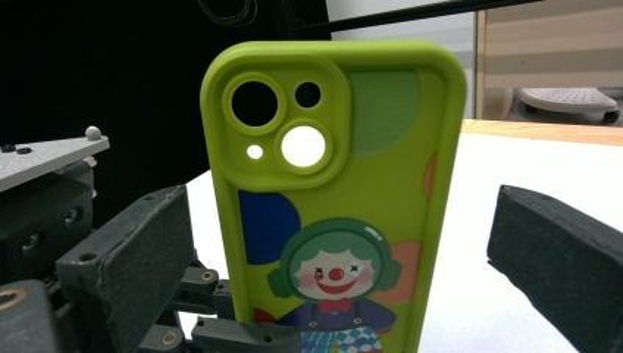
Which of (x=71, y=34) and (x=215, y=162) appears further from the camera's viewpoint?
(x=71, y=34)

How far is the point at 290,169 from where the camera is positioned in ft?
0.27

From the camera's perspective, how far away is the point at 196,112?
1406mm

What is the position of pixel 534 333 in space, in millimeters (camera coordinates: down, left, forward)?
(96, -137, 194)

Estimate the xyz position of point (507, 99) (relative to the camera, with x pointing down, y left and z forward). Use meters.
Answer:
(-0.416, -1.068, 1.720)

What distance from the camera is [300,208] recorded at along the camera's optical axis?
88 mm

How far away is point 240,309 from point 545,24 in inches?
57.74

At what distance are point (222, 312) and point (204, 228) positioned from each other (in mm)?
261

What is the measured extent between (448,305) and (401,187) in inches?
6.94

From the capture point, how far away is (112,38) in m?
1.12

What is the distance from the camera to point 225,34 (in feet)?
4.69

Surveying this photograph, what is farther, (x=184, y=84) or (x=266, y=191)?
(x=184, y=84)

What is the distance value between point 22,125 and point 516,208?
1.33 metres

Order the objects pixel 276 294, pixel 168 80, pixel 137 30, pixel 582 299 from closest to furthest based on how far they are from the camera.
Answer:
1. pixel 582 299
2. pixel 276 294
3. pixel 137 30
4. pixel 168 80

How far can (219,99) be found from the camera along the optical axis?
75 millimetres

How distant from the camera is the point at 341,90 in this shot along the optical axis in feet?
0.24

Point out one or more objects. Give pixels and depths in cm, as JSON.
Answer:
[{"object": "case", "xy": [334, 221], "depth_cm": 9.0}]

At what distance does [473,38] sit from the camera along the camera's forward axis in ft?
4.21
